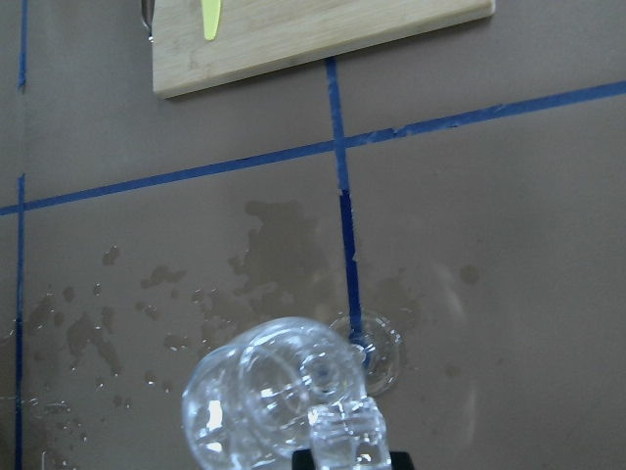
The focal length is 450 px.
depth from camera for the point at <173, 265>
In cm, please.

45.1 centimetres

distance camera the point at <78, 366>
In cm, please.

47.9 centimetres

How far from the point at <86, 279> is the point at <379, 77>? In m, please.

0.367 metres

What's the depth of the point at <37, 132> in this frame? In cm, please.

54.2 centimetres

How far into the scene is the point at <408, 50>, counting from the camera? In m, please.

0.389 metres

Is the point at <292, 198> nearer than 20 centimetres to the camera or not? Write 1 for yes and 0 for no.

0

